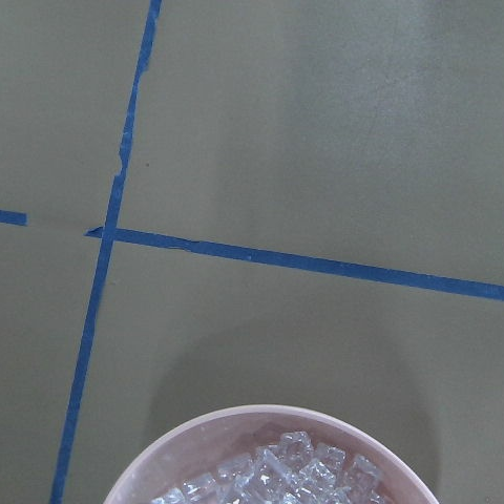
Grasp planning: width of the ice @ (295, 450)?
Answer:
About 2.3 centimetres
